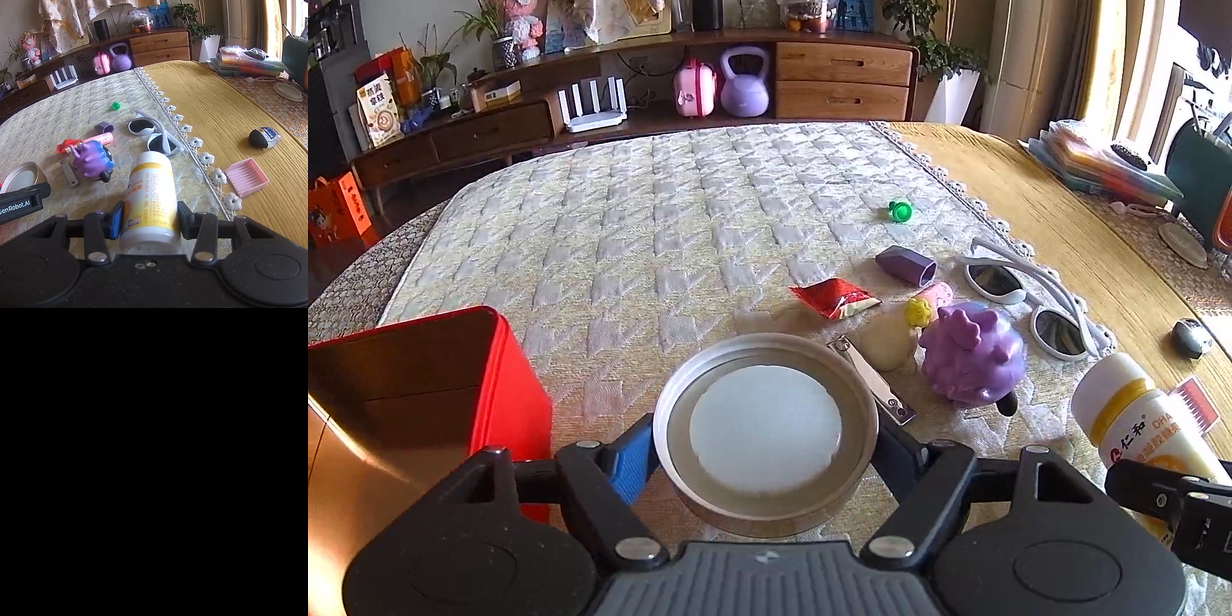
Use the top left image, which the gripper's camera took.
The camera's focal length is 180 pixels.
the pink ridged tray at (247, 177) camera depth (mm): 198
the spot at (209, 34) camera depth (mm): 1277
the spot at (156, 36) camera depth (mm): 1275
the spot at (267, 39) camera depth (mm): 1028
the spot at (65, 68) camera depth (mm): 1494
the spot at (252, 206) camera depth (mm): 172
